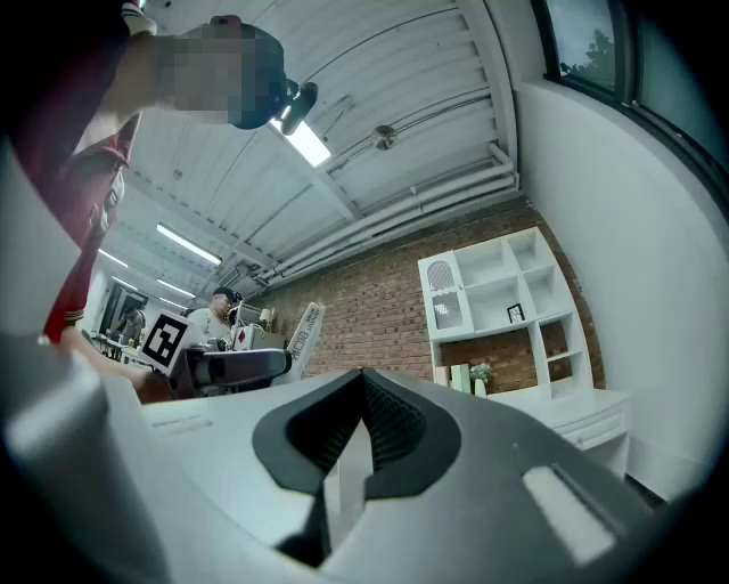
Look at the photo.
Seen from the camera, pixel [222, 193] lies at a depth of 170.5 cm.
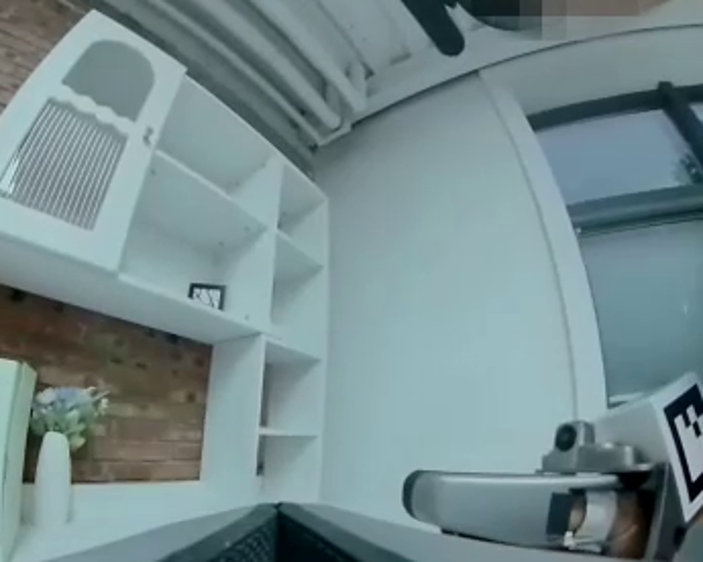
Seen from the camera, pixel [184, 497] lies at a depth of 60.5 cm.
